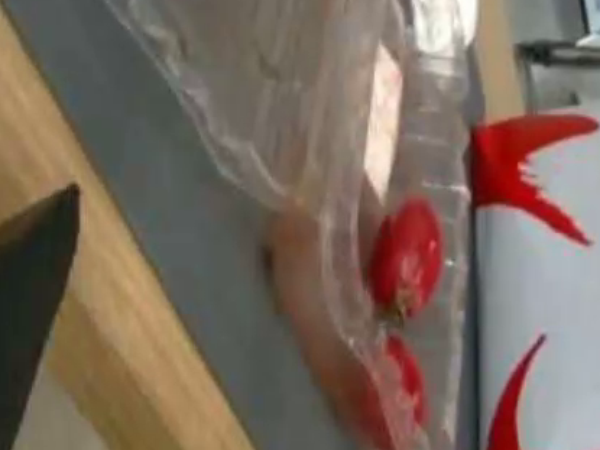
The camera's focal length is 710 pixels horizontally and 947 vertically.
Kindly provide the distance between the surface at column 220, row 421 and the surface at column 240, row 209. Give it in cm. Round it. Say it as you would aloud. Four centimetres
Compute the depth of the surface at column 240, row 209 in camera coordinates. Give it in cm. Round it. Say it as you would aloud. Eighteen centimetres
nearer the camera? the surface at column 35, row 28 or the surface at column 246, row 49 The surface at column 35, row 28
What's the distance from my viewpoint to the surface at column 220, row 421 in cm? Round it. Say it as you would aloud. Seventeen centimetres
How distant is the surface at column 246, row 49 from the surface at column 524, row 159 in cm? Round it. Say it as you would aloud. Thirty-one centimetres
